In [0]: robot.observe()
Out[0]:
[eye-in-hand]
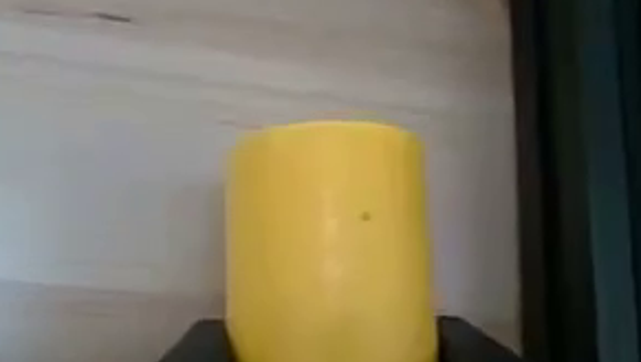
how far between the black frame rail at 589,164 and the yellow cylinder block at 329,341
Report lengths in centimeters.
5.4

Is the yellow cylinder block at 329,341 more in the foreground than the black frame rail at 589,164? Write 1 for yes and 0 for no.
1

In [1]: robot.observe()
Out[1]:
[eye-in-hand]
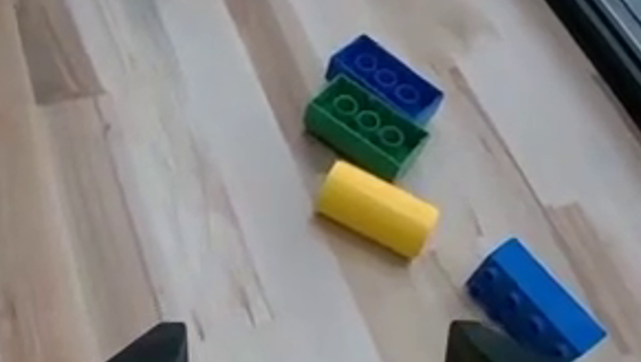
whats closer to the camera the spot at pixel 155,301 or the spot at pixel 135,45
spot at pixel 155,301

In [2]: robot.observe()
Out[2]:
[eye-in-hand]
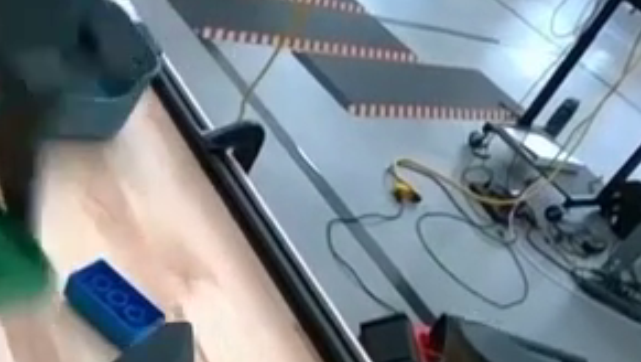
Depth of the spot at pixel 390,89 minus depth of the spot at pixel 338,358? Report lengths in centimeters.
328.5

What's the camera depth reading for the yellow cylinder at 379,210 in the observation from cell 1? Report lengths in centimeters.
37.5

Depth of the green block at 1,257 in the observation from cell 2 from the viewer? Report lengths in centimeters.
30.9

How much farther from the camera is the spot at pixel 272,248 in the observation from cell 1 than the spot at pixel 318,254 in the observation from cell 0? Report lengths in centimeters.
28.6

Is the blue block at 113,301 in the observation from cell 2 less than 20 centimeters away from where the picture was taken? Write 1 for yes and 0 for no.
0

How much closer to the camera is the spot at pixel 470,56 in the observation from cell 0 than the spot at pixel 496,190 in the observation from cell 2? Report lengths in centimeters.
319.5

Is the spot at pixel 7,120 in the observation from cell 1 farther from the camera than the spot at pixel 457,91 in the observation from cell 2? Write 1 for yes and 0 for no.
0

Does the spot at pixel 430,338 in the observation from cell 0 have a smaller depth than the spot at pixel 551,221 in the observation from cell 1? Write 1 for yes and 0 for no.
1

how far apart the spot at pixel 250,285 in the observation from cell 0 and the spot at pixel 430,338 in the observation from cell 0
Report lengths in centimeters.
2.5

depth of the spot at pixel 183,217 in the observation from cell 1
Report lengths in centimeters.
37.7

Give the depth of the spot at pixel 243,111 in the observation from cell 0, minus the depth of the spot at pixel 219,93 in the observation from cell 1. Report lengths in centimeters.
-30.6

